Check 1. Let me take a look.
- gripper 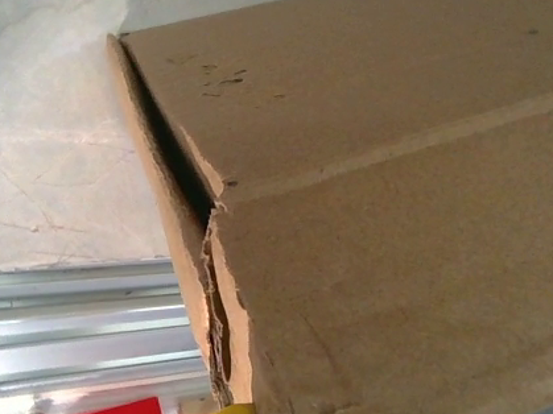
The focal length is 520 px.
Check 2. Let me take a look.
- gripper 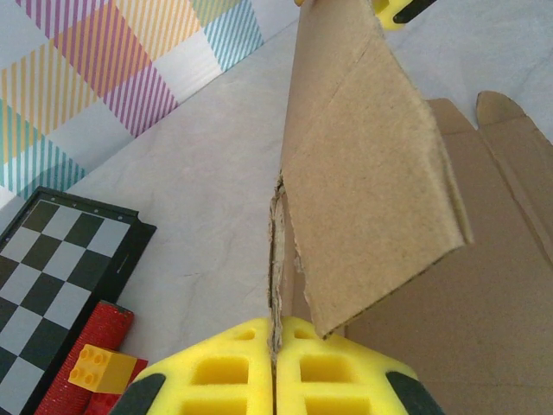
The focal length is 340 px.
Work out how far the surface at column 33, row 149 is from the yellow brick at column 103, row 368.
The distance is about 0.321 m.
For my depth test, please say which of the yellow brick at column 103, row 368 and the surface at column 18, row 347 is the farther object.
Probably the surface at column 18, row 347.
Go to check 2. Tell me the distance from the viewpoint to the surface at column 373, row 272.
Its depth is about 0.061 m.
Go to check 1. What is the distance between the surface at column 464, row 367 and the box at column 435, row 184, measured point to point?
0.049 m or so.
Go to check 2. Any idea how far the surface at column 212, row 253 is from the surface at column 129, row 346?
That's roughly 0.128 m.
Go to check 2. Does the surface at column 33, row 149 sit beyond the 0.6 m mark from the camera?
No
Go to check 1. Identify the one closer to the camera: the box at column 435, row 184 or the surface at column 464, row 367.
That's the surface at column 464, row 367.
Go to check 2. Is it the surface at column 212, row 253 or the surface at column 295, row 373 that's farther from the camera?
The surface at column 212, row 253 is farther.
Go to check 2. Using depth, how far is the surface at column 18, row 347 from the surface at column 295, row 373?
0.391 m or so.
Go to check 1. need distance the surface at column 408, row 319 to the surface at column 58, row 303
I get 0.236 m.
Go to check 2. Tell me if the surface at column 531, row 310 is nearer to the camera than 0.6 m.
Yes
